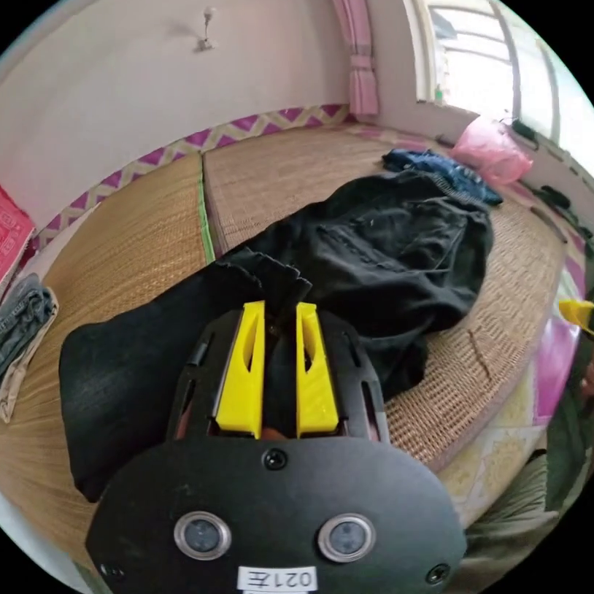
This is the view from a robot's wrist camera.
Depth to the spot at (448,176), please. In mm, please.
Approx. 410 mm
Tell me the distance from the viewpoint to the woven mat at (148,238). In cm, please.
Approx. 44.5 cm
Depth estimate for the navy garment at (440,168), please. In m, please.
Approx. 0.460 m
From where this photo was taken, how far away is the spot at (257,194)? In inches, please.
Approx. 19.8 in
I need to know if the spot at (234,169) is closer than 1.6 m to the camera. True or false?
True
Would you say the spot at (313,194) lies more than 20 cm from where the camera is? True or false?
True
